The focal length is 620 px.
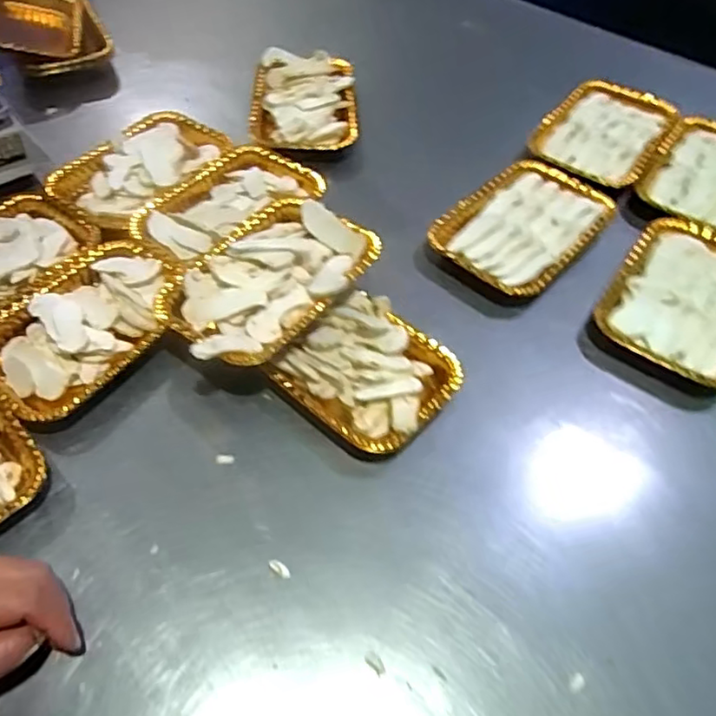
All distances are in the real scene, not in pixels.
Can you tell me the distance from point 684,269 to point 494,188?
0.644 feet

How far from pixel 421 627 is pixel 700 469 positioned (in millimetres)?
267

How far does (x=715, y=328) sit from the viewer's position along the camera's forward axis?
0.57 metres

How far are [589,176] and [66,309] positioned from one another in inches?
21.87

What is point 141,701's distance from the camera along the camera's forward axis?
36.3 centimetres

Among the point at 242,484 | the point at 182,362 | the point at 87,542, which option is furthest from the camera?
the point at 182,362

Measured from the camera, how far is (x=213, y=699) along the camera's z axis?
37.0 centimetres

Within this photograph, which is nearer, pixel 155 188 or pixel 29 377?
pixel 29 377

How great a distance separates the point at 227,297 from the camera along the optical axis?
19.81 inches

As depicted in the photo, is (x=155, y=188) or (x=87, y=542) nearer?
(x=87, y=542)

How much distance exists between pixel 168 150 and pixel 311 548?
0.45m

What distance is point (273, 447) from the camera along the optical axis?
1.579 ft

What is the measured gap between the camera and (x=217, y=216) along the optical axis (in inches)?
23.44

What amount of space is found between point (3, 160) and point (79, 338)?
23.9cm

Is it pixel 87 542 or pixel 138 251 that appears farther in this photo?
pixel 138 251

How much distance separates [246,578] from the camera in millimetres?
413

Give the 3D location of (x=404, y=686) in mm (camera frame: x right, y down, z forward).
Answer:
(28, 203, 385)

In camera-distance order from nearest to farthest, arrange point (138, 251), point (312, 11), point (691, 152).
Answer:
point (138, 251)
point (691, 152)
point (312, 11)

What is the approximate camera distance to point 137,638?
38.3 centimetres

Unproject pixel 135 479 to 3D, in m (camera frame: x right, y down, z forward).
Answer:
(-0.168, 0.092, 0.450)

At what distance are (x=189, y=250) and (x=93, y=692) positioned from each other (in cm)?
36.6

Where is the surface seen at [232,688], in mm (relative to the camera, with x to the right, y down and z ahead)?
(-79, 205, 375)

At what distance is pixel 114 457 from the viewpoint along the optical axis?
18.00 inches
